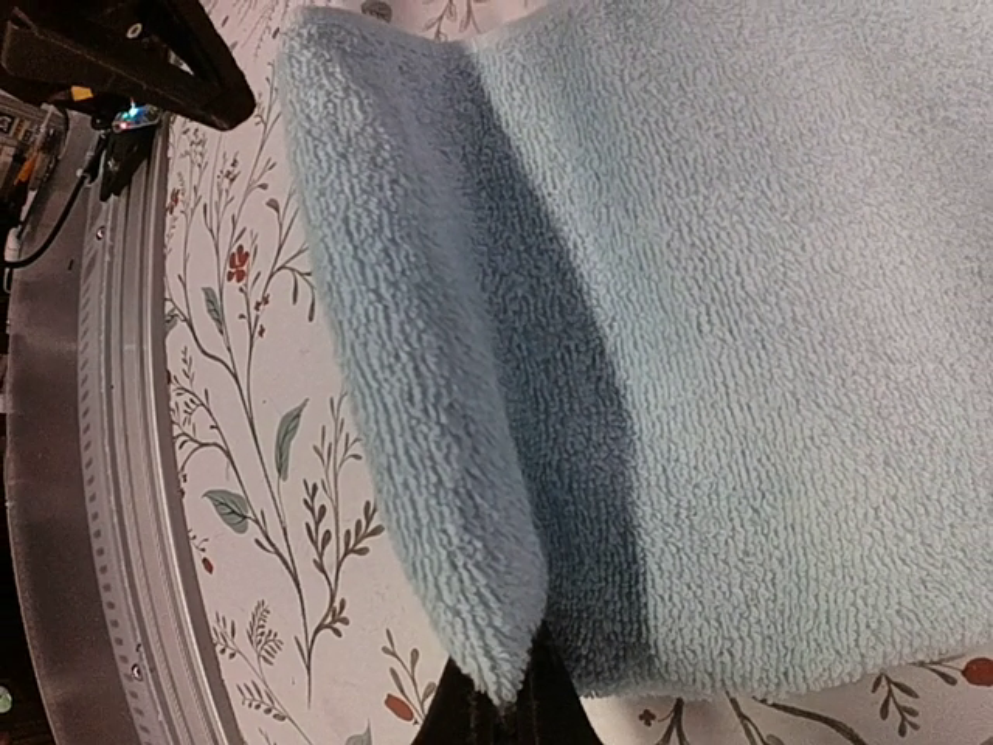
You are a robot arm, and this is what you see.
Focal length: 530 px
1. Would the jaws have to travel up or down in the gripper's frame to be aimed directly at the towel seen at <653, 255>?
up
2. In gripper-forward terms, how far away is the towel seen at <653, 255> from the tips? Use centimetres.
3.3 centimetres
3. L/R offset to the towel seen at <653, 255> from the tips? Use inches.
right 1.1 inches
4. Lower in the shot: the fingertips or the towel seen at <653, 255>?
the fingertips
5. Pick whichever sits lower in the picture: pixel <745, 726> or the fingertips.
pixel <745, 726>
